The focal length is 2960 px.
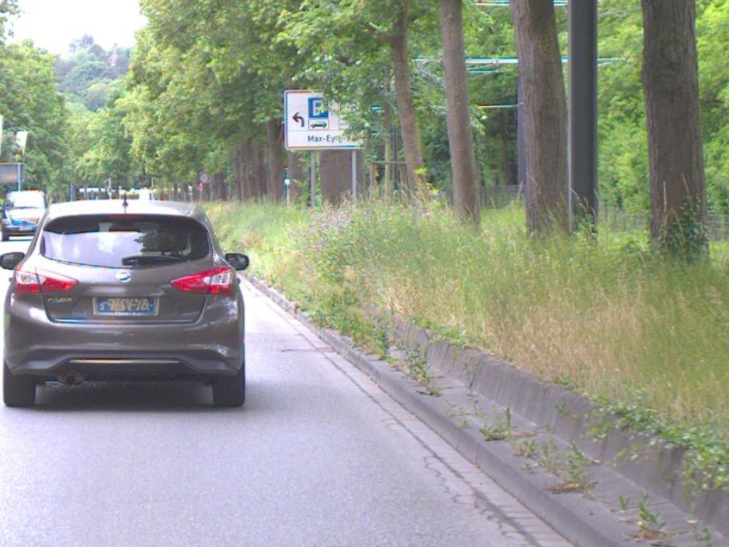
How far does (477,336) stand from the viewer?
2415 cm

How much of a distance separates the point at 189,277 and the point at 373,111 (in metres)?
42.3

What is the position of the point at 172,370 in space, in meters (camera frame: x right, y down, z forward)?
(-1.32, 0.66, 20.39)

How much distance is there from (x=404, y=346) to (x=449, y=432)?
6.74 m

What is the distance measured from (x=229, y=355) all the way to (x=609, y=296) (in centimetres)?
294

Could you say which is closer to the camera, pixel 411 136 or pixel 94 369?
pixel 94 369

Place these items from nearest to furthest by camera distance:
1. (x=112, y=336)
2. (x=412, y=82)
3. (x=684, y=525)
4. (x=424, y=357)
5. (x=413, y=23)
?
(x=684, y=525) < (x=112, y=336) < (x=424, y=357) < (x=413, y=23) < (x=412, y=82)

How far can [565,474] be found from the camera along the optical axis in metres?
15.2

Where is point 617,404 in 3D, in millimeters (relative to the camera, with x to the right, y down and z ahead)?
(1399, 717, 16507)

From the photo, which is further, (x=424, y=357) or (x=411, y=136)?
(x=411, y=136)

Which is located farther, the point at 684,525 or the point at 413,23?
the point at 413,23

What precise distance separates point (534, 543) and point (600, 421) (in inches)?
113

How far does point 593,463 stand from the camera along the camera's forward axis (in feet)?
50.1

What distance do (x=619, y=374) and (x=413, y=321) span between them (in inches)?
409

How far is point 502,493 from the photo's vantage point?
51.8 feet

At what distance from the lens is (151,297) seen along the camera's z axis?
20.4 metres

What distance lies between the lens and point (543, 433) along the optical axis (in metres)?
17.7

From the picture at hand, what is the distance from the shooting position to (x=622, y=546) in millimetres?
12356

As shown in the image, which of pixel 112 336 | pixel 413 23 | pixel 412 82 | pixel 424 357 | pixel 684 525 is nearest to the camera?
pixel 684 525

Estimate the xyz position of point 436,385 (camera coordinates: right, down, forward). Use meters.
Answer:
(0.55, 0.86, 22.90)

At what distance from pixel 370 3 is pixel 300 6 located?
33.4ft

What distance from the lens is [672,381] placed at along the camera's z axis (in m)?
14.1

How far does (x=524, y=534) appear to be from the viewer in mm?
13864
